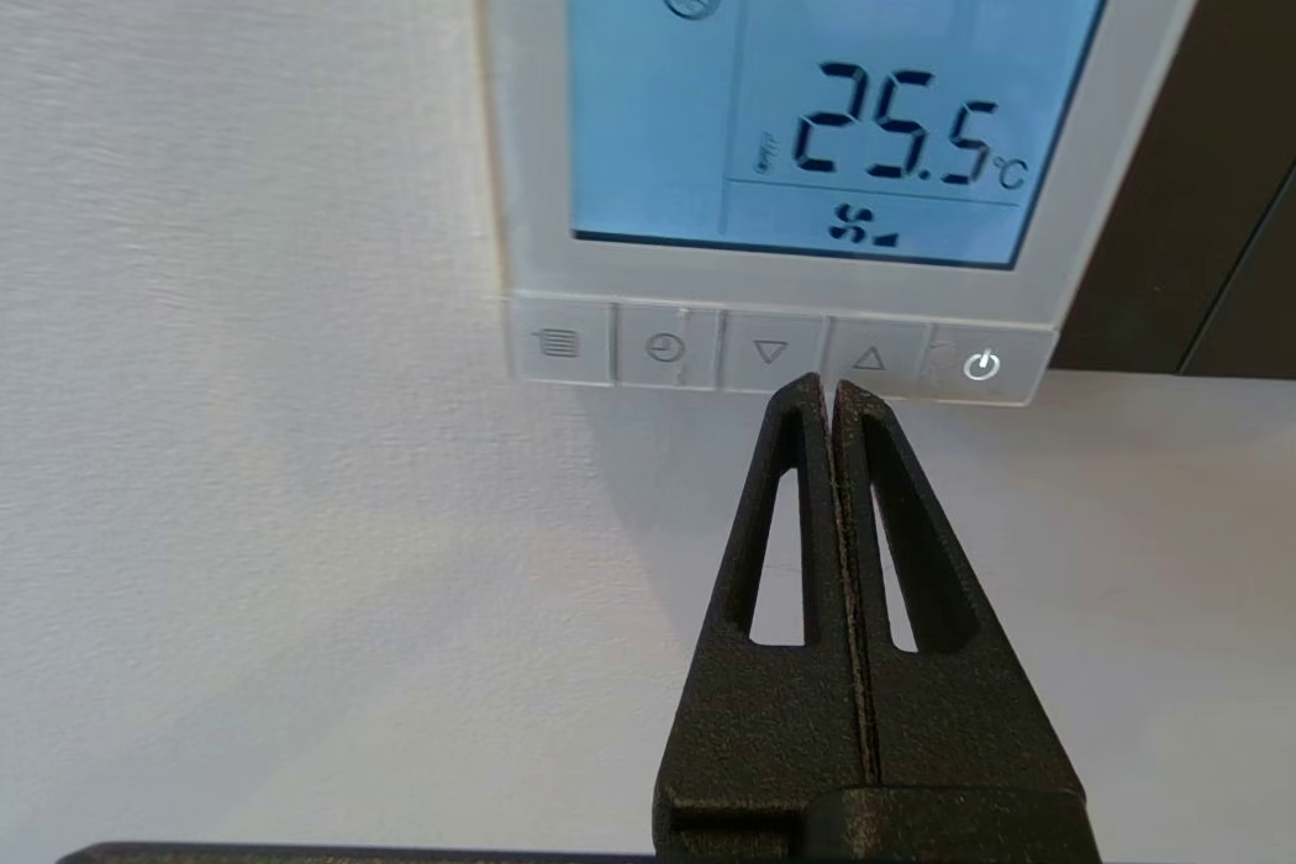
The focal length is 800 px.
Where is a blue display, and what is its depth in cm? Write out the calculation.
Position in the image: (818, 112)
Endpoints: (570, 122), (1062, 122)
Size in the image = 1062 − 570 = 492 px
Actual size ≈ 6.3 cm
Depth = focal length × actual size ÷ size in the image = 800 × 6.3 ÷ 492 = 10.2 cm
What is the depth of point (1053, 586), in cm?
19.1
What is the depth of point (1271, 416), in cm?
16.6
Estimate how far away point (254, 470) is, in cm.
15.0
